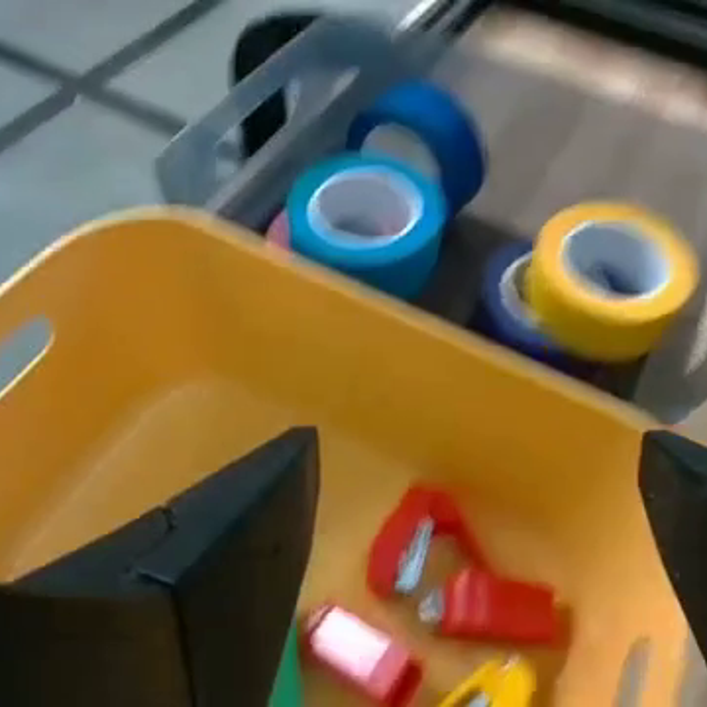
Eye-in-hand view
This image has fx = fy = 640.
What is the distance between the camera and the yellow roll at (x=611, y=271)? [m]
0.259
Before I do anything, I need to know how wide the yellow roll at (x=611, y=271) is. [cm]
5.8
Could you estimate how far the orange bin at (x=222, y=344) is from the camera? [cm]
23.8
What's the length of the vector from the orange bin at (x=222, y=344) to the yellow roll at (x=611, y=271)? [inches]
6.1
